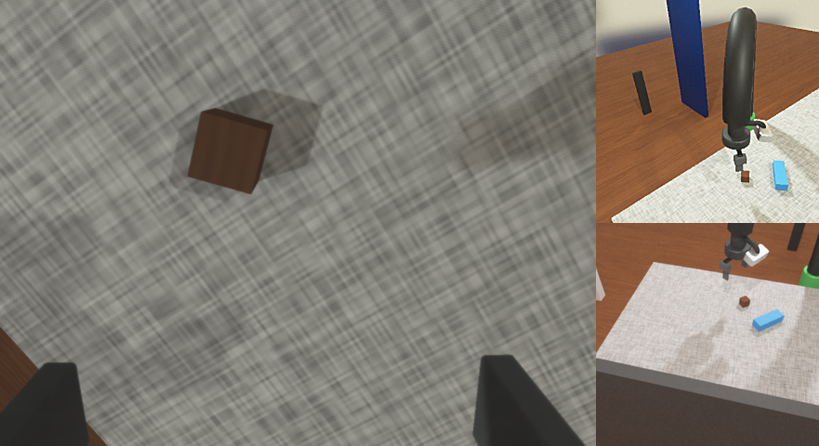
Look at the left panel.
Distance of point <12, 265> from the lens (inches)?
The camera is 9.2 inches from point <12, 265>.
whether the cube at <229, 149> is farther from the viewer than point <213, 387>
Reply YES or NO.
NO
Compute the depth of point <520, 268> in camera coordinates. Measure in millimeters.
Estimated at 223 millimeters.
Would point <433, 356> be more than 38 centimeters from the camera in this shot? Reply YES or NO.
NO
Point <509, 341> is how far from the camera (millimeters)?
Its depth is about 235 millimeters.
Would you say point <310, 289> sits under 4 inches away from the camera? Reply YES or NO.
NO
